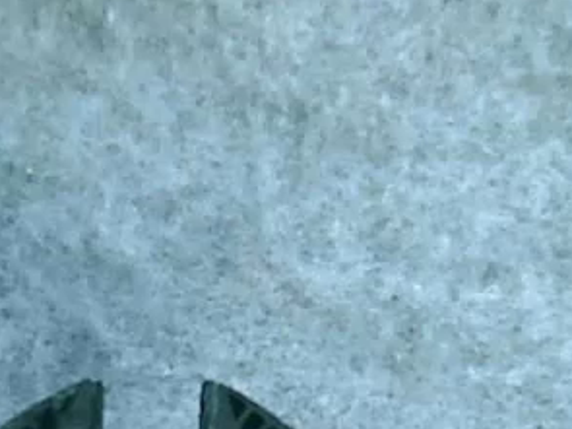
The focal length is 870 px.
### How far from the camera would you say the spot at (332, 391) is in cm? Round it.
The depth is 13 centimeters.

### How far from the camera would you say the spot at (526, 193) is in cm? Round it.
The depth is 15 centimeters.

### How far from the camera would you say the spot at (227, 158) is in cm? Round it.
The depth is 14 centimeters.

### How far from the camera would you say the spot at (169, 233) is in cm? Round it.
The depth is 13 centimeters.

